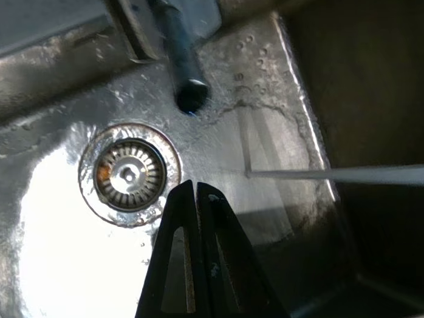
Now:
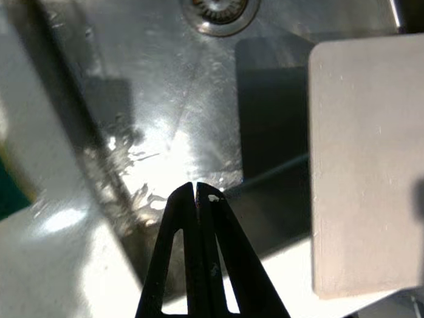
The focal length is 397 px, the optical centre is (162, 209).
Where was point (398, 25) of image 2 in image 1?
[333, 200]
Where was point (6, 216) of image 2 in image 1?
out of view
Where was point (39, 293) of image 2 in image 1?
out of view
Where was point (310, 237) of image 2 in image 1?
out of view
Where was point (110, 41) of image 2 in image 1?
out of view
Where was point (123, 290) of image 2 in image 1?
out of view
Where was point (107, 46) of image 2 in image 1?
out of view
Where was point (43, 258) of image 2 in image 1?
out of view
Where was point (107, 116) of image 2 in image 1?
out of view
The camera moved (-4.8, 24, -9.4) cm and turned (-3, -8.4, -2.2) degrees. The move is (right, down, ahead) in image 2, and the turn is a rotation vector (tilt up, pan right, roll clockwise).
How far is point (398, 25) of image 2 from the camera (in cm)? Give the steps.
In image 1: (333, 200)
Lens distortion: small
Corrected for the turn = (333, 200) rotated by (3, 8.4, 2.2) degrees = (408, 186)
Disparity in y = 186 - 25 = 161 px
Pixels from centre = 186 - 209 = -23 px
Depth = (focal length * move down - pixels from centre * move ahead) / disparity = (397 * 24 - (-23) * (-9.4)) / 161 = (9528 - 216.2) / 161 = 9311.8 / 161 = 57.8 cm
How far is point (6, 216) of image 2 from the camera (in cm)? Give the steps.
In image 1: out of view, so can't triangulate
Depth by eye ~ 33.6 cm
